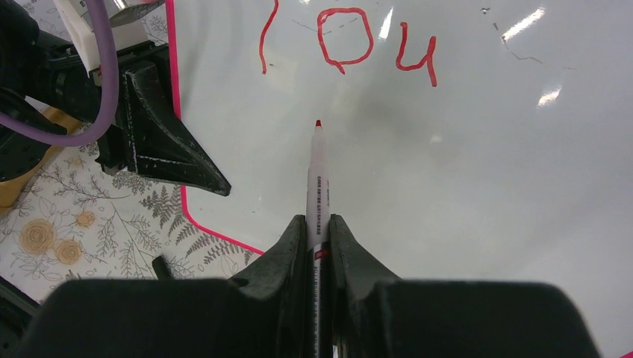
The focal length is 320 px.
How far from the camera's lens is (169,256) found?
0.354m

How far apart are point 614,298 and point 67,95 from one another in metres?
0.436

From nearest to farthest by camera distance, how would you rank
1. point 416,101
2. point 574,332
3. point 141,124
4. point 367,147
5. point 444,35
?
1. point 574,332
2. point 444,35
3. point 416,101
4. point 367,147
5. point 141,124

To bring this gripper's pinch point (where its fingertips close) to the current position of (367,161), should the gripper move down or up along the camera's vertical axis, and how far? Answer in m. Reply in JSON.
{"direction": "up", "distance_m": 0.034}

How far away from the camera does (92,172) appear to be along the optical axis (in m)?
0.368

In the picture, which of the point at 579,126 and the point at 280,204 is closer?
the point at 579,126

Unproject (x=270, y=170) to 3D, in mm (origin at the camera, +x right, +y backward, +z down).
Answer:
(-40, -265, -10)

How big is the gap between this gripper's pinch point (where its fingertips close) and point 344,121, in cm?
9.4

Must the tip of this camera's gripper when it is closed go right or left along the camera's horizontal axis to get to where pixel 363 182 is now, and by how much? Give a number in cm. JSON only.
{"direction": "right", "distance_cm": 3.4}

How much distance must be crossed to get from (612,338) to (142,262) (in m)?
0.441

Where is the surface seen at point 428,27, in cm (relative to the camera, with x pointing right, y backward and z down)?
(5.9, -17.4, -8.4)

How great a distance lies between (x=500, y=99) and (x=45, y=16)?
1.693 feet

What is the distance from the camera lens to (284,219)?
29.3cm

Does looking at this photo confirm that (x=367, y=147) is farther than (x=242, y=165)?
No

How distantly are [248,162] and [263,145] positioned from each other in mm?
24

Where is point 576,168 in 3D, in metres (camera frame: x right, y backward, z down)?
(0.154, -0.191, -0.008)

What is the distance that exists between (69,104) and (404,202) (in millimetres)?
270

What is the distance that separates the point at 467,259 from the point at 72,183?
1.381 feet

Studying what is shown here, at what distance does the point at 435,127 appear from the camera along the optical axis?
0.203 meters

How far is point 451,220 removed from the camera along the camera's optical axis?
238mm

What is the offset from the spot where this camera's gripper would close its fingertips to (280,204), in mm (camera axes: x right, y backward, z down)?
(-34, -136, 1)

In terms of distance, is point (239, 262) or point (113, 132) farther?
point (239, 262)

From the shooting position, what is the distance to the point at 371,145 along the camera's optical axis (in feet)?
0.735

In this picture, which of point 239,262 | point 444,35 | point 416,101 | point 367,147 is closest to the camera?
point 444,35

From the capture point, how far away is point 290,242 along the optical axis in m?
0.106

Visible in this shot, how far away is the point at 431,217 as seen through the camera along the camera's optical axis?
24.2 centimetres

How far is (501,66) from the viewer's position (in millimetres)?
174
